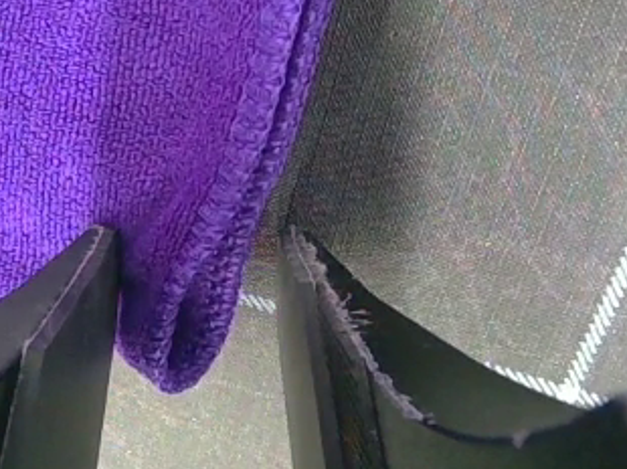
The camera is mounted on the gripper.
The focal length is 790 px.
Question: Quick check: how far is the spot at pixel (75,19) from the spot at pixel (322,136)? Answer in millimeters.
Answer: I'd say 48 mm.

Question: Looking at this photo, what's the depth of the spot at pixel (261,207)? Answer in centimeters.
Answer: 13.3 cm or so.

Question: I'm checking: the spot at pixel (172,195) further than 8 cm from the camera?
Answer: yes

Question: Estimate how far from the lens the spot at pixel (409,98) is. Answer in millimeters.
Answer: 140 mm.

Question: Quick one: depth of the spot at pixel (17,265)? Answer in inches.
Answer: Roughly 5.8 in from the viewpoint.

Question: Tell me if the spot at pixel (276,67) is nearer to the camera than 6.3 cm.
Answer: no

